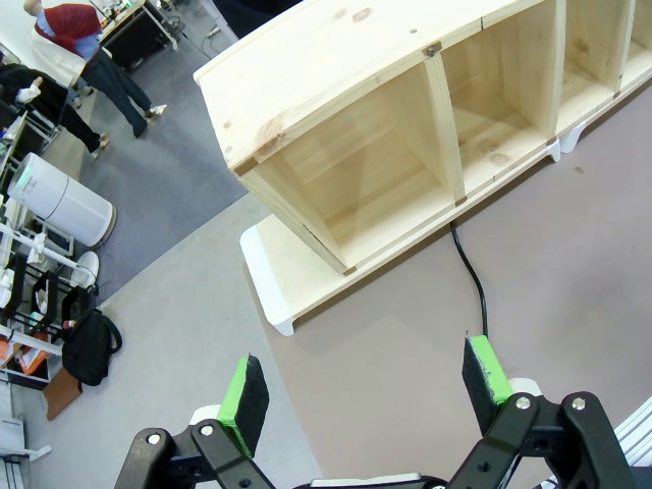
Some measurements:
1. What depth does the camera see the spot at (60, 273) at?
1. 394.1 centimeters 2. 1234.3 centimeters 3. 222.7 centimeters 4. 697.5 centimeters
3
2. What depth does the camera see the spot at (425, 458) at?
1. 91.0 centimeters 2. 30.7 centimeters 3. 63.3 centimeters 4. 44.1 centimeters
4
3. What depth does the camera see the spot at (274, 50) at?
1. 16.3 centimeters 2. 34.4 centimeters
2
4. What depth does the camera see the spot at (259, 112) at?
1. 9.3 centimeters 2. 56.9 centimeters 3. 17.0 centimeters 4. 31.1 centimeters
4
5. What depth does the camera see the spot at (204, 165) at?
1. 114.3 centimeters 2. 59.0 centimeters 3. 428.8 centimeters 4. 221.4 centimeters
4
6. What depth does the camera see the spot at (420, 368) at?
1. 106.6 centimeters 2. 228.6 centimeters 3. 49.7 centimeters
3
